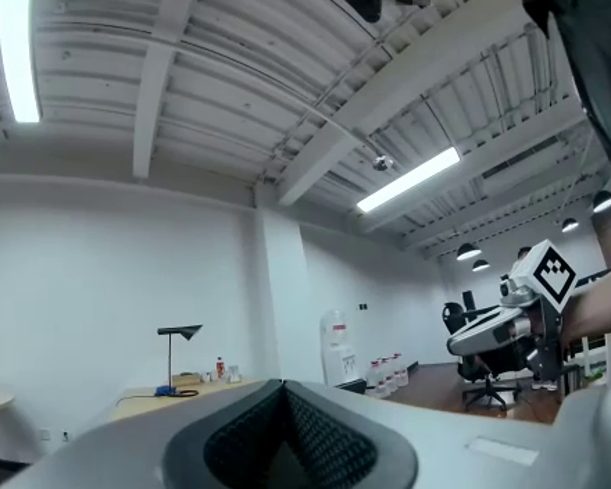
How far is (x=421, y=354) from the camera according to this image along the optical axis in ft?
13.481

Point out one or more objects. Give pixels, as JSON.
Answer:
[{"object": "table", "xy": [161, 403]}]

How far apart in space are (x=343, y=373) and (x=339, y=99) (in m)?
2.856

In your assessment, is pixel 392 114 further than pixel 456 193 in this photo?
No

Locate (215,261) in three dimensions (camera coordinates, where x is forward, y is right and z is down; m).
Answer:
(2.018, -0.921, 0.165)

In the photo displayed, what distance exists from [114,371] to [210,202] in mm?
1902

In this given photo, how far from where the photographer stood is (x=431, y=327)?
487.7 cm

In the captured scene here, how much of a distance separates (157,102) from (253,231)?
164.1 centimetres

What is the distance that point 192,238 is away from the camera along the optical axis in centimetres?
194.3

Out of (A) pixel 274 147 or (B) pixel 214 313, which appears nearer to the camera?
(B) pixel 214 313

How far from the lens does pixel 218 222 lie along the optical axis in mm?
2210

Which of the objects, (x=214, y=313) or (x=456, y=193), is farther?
(x=456, y=193)

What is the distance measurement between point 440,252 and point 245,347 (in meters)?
5.786

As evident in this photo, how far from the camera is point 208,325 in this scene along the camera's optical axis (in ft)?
5.633

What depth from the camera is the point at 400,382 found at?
274.1cm

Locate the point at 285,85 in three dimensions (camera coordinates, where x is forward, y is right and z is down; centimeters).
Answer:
(161.4, -13.8, -137.8)

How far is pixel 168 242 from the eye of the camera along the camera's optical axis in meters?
1.763

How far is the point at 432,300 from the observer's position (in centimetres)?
547.2
